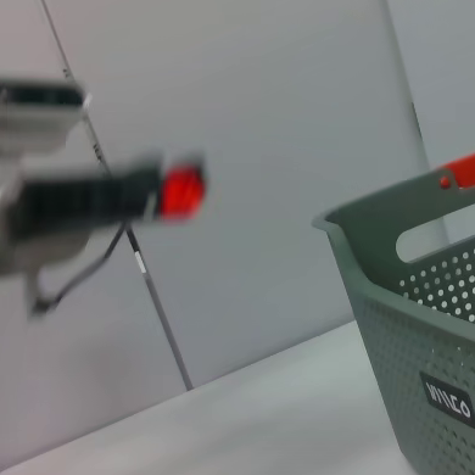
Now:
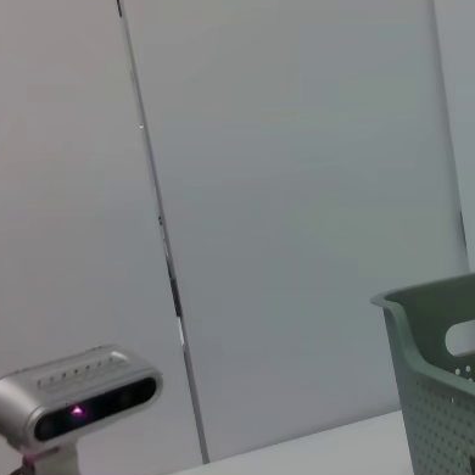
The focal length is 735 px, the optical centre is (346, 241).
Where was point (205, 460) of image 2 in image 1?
[187, 387]
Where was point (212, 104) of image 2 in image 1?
[131, 23]
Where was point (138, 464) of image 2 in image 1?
[121, 399]
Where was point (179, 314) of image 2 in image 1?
[137, 249]
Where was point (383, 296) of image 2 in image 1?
[324, 216]
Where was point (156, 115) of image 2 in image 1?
[73, 43]
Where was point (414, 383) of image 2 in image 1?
[363, 302]
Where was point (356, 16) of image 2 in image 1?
out of view
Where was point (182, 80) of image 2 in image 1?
[94, 2]
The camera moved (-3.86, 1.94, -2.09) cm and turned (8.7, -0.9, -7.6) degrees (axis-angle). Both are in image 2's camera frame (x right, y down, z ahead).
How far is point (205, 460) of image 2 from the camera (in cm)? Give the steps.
Same point in image 1: (187, 387)
Lens distortion: small
With the camera's turn undone = (187, 387) rotated by (-8.7, 0.9, 7.6) degrees = (167, 484)
Disparity in x = 167 - 205 = -38 px
Pixels from centre = 167 - 346 = -179 px
Depth = (focal length * move right - pixels from centre * move ahead) / disparity = (735 * (-3.86) - (-179) * (-2.09)) / (-38) = (-2837.1 - 374.11) / (-38) = -3211.21 / (-38) = 84.5 cm
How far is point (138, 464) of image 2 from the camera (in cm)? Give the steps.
Same point in image 1: (121, 399)
Lens distortion: small
With the camera's turn undone = (121, 399) rotated by (-8.7, 0.9, 7.6) degrees = (97, 487)
Disparity in x = 97 - 138 = -41 px
Pixels from centre = 97 - 346 = -249 px
Depth = (focal length * move right - pixels from centre * move ahead) / disparity = (735 * (-3.86) - (-249) * (-2.09)) / (-41) = (-2837.1 - 520.41) / (-41) = -3357.51 / (-41) = 81.9 cm
